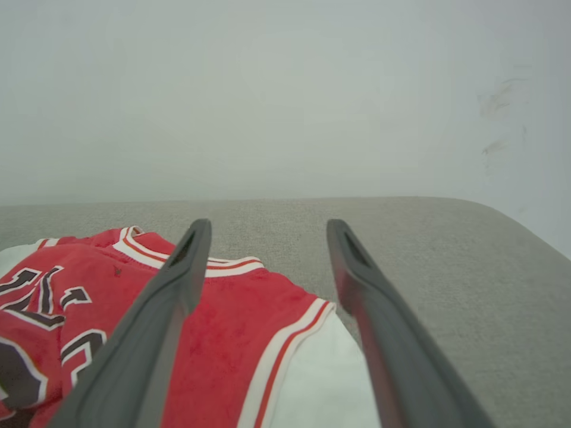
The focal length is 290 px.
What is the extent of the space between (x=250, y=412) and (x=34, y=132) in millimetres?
626

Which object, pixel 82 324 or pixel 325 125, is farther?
pixel 325 125

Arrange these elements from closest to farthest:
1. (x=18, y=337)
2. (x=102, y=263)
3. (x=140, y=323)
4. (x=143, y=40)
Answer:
1. (x=140, y=323)
2. (x=18, y=337)
3. (x=102, y=263)
4. (x=143, y=40)

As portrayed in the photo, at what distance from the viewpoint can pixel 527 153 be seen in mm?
569

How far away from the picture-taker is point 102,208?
1.275ft

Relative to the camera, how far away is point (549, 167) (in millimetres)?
584

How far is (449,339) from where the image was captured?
220mm

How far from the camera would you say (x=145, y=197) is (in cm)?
57.1

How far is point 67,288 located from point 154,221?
19.5 cm

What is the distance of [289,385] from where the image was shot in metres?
0.168

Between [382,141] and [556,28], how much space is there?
12.46 inches

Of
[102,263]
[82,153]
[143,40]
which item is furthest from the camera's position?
[82,153]

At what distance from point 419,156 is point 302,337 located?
18.79 inches

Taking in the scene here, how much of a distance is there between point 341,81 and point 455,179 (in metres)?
0.299

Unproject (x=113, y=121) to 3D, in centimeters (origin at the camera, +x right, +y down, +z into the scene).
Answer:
(-31.1, -16.8, 50.2)

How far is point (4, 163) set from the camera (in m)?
0.526

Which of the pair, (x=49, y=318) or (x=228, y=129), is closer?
(x=49, y=318)

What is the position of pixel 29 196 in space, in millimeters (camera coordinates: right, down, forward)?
(-536, -37, 561)

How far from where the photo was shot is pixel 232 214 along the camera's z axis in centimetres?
37.1

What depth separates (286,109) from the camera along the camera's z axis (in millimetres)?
509

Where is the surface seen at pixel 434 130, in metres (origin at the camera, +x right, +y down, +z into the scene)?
(0.268, -0.151, 0.540)

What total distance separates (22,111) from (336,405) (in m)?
0.668

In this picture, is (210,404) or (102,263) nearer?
(210,404)
